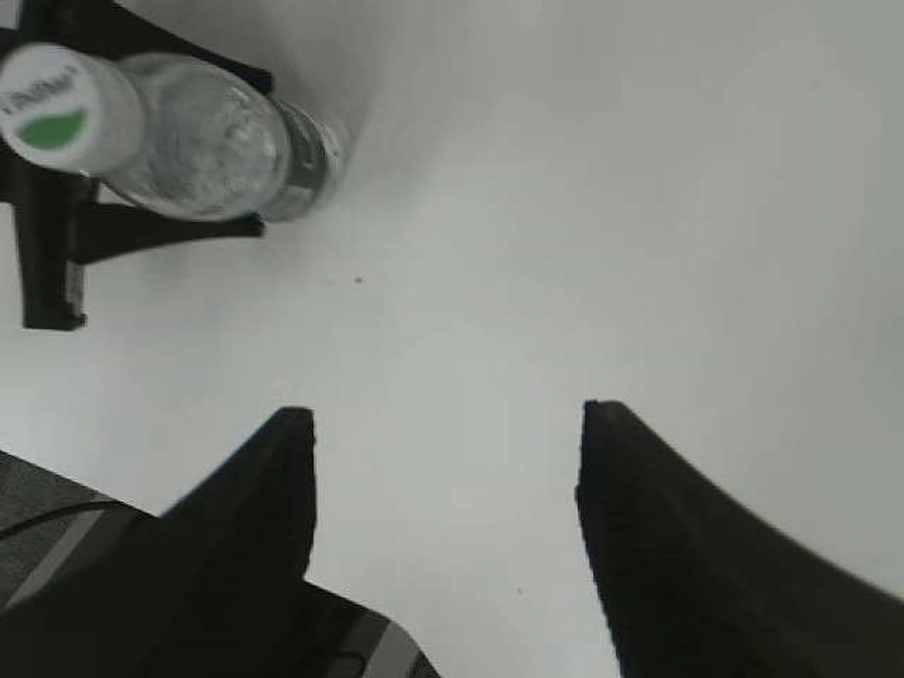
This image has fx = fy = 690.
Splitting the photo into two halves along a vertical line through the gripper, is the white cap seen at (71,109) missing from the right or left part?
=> right
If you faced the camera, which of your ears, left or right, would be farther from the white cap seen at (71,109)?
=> left
